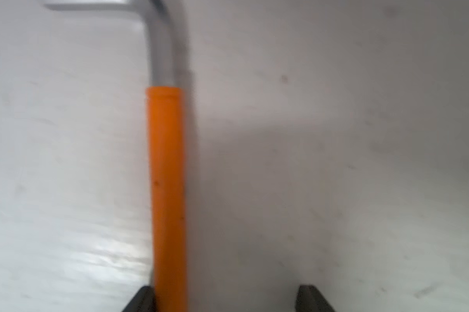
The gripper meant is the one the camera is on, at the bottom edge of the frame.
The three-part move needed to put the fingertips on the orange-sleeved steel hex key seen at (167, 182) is 2 cm left, 4 cm up and 1 cm forward.
